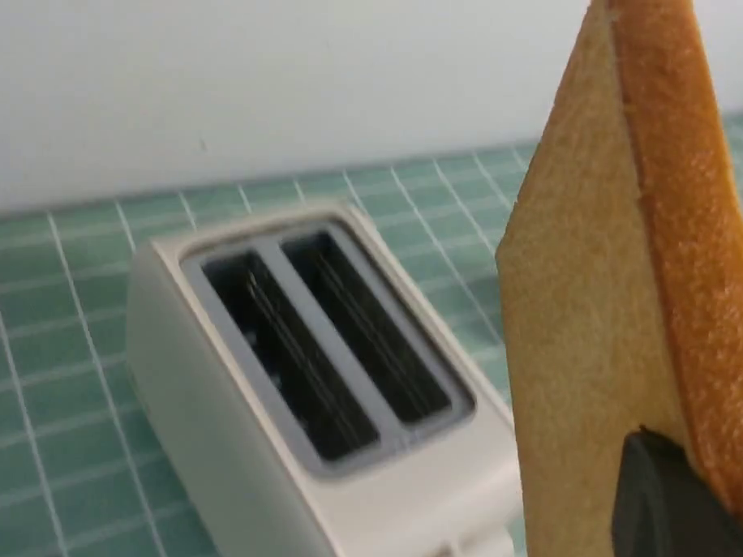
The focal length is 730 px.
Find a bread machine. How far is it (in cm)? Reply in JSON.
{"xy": [201, 422], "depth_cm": 36.5}
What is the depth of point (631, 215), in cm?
10.5
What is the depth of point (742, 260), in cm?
10.0
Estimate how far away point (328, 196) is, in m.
0.661
